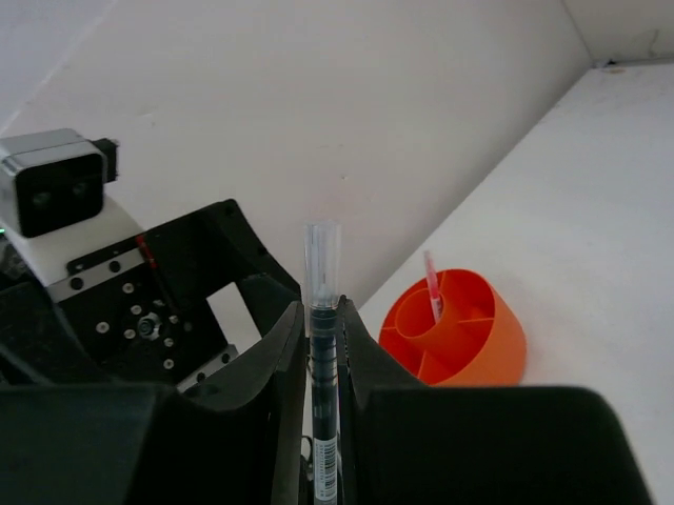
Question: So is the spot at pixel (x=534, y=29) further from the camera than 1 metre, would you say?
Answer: no

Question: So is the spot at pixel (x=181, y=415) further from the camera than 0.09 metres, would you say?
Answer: no

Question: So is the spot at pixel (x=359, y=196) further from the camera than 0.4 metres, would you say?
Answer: yes

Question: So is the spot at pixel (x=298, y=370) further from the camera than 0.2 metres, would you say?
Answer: no

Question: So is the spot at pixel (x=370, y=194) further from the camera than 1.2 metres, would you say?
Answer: no

